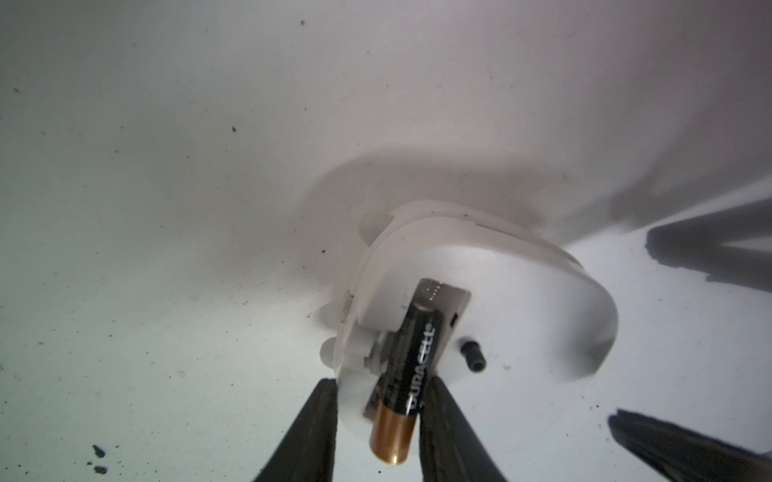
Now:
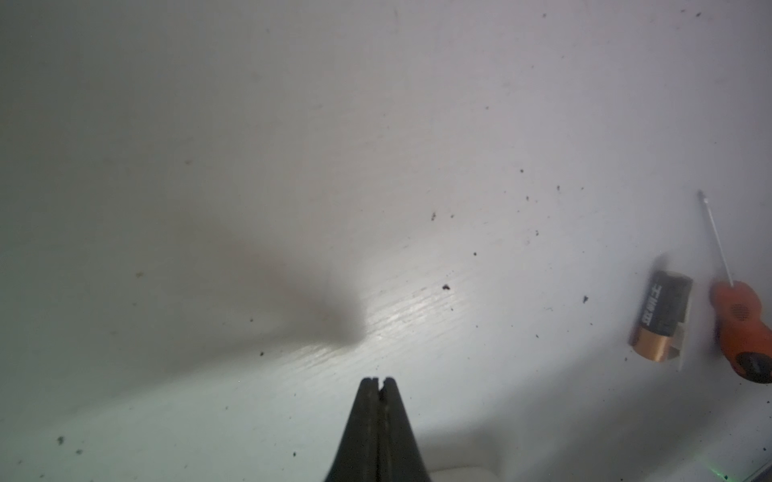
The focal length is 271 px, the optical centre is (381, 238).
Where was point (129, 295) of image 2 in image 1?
out of view
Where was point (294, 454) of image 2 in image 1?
[227, 128]
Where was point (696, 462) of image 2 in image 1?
out of view
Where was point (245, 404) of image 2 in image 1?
[140, 34]
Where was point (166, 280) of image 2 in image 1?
out of view
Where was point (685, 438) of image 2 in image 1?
out of view
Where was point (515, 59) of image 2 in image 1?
out of view
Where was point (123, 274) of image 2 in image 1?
out of view
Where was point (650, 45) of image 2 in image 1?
out of view
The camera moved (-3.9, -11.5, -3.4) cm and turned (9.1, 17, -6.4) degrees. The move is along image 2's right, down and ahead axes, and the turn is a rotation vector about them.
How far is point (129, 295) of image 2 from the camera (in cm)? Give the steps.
Match in image 1: out of view, so can't triangulate
Depth ≈ 8.2 cm
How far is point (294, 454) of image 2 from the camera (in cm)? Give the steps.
Match in image 1: (227, 128)
Lens distortion: small, but non-square pixels can throw off triangulation
Depth ≈ 11.5 cm
